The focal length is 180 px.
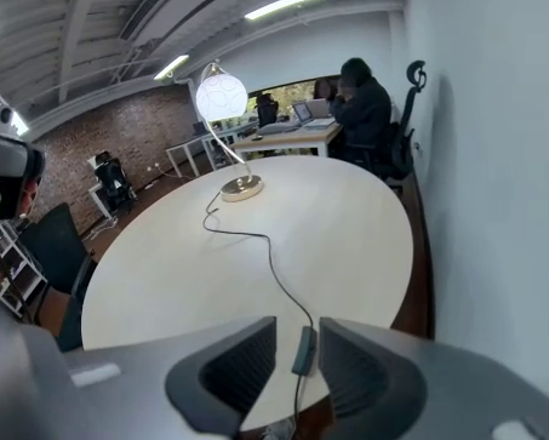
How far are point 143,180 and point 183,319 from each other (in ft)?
16.598

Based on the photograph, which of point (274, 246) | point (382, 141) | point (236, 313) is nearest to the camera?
point (236, 313)

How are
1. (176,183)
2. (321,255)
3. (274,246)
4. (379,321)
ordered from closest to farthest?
(379,321), (321,255), (274,246), (176,183)

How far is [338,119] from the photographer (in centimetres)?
114.3

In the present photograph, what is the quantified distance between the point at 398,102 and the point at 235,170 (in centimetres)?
321.2

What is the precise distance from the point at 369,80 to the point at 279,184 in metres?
1.140

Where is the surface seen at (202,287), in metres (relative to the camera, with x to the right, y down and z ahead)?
(-0.141, 0.129, 0.335)

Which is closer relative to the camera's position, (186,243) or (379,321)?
(379,321)

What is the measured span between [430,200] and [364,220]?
1154 mm

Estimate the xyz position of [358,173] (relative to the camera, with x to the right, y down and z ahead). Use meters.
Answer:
(0.273, -0.156, 0.561)

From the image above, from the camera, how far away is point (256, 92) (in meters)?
3.872

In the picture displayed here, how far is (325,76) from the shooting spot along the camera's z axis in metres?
2.997

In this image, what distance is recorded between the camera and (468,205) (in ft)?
1.624

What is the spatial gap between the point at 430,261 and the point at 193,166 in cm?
387.4

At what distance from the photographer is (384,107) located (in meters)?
1.027

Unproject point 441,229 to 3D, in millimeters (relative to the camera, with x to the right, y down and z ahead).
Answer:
(930, 41, 782)

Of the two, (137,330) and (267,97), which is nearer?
(137,330)

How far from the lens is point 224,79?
0.397 meters

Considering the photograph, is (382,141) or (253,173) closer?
(253,173)

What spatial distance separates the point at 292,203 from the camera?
501mm

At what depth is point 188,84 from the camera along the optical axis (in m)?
4.268

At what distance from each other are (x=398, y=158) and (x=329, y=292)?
122.2 cm

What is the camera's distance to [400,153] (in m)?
1.064
